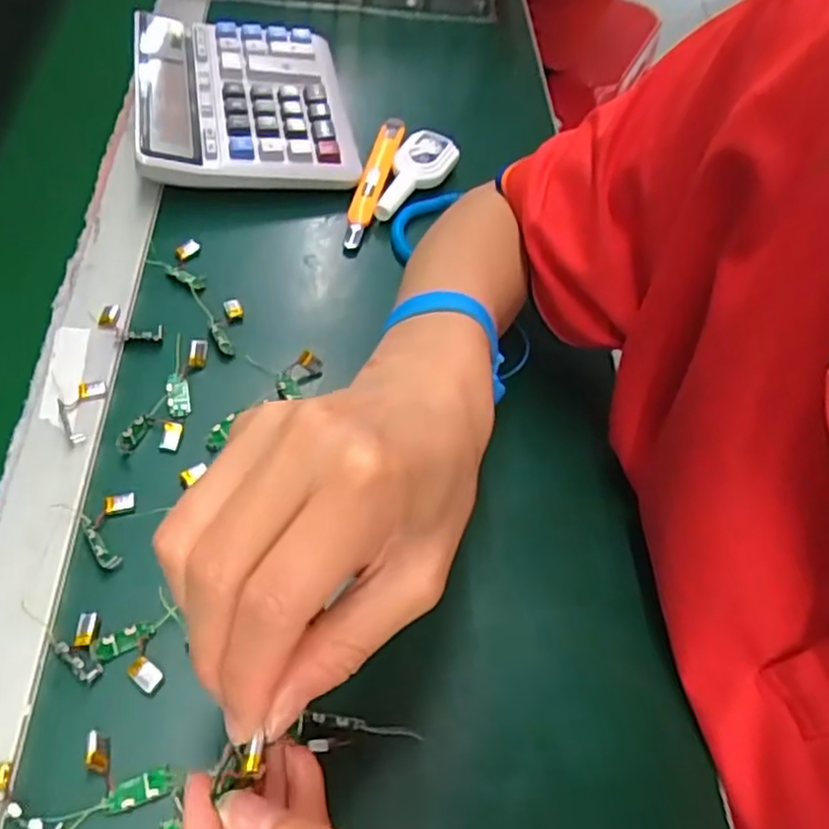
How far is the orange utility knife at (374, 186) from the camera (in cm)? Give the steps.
Edges: (397, 118), (344, 253)
Physical span parallel to the image plane ≈ 10.5 cm
Span in pixels = sqrt((397 - 344)^2 + (253 - 118)^2) = 145 px
Focal length ≈ 720 px
Depth = focal length * physical span / span in pixels = 720 * 10.5 / 145 = 52.1 cm
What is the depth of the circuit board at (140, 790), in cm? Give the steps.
Edges: (104, 803), (176, 777)
Physical span parallel to the image plane ≈ 3.2 cm
Span in pixels = sqrt((176 - 104)^2 + (803 - 777)^2) = 77 px
Depth = focal length * physical span / span in pixels = 720 * 3.2 / 77 = 29.9 cm
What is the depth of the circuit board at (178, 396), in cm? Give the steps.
Edges: (174, 373), (180, 419)
Physical span parallel to the image plane ≈ 2.7 cm
Span in pixels = sqrt((180 - 174)^2 + (419 - 373)^2) = 46 px
Depth = focal length * physical span / span in pixels = 720 * 2.7 / 46 = 42.3 cm
